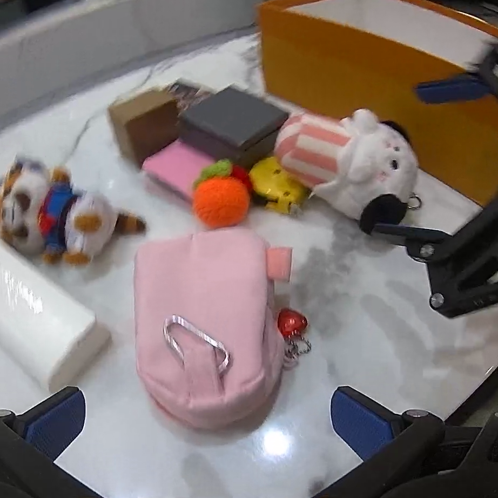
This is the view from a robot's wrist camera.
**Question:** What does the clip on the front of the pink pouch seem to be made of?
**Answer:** Silver-coloured metal

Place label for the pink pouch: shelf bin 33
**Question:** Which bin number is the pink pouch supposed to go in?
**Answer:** The pink pouch should go in bin 33.

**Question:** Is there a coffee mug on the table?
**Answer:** No

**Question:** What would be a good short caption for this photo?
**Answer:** Pink pouch and plush toys on a table

